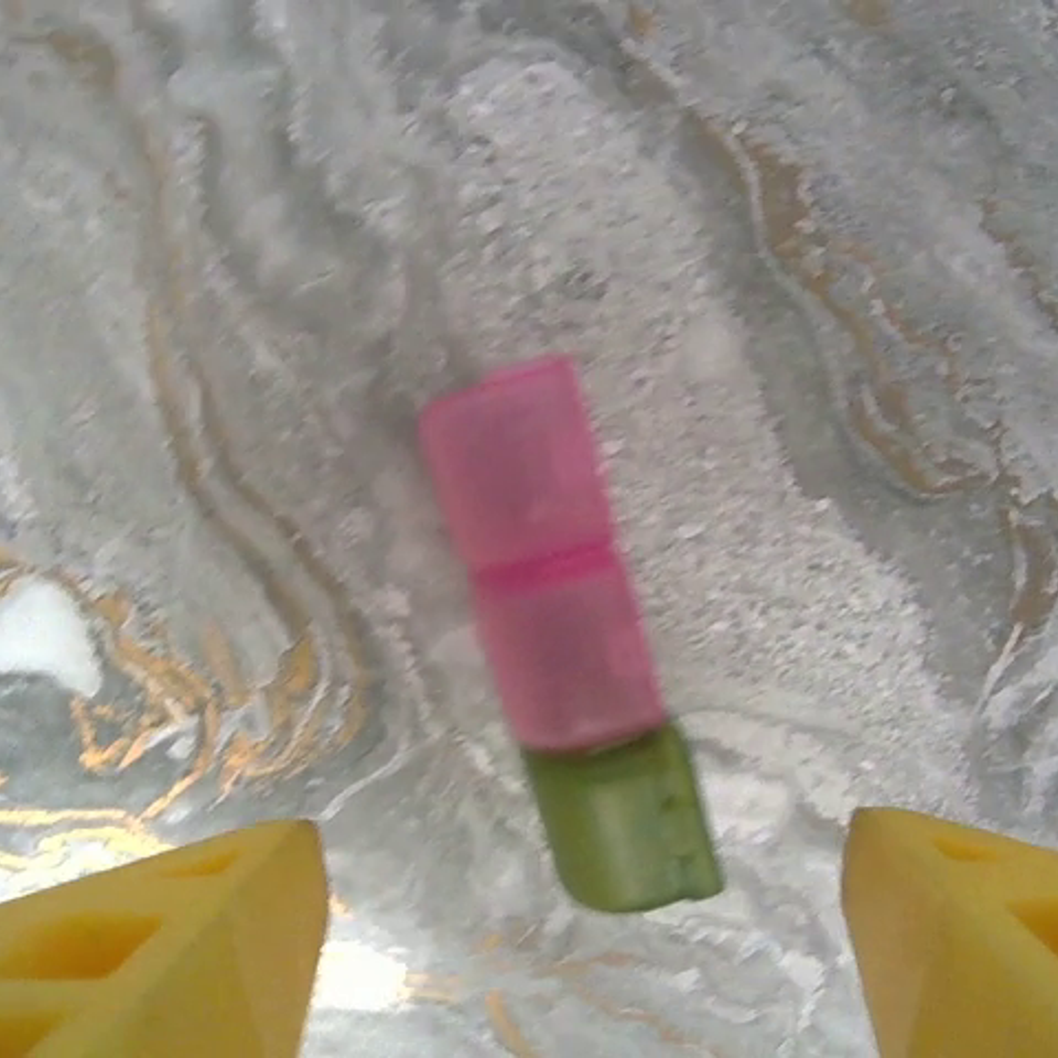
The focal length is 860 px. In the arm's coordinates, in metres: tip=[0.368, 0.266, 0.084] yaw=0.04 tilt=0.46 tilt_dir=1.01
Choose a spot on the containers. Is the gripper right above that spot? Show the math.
Containers: pixel (541, 585)
Going straight down, the gripper lands at: (494, 719)
Gap right in the picture: about 0.008 m
Gap up in the picture: about 0.024 m
Picture right, in the arm's axes = (cos(yaw), sin(yaw)) = (cos(0.04), sin(0.04)) = (0.999, 0.040)
Picture up, in the arm's axes = (-sin(yaw), cos(yaw)) = (-0.040, 0.999)
Move = gap right * picture right + gap up * picture up = 0.008 * (0.999, 0.040) + 0.024 * (-0.040, 0.999) = (0.007, 0.024) m
New position = tip + move = (0.368, 0.266) + (0.007, 0.024) = (0.375, 0.290) m
Distance to move = sqrt(0.007^2 + 0.024^2) = 0.025 m
Lined up (within 0.02 m)? 0.025 >= 0.02, so no
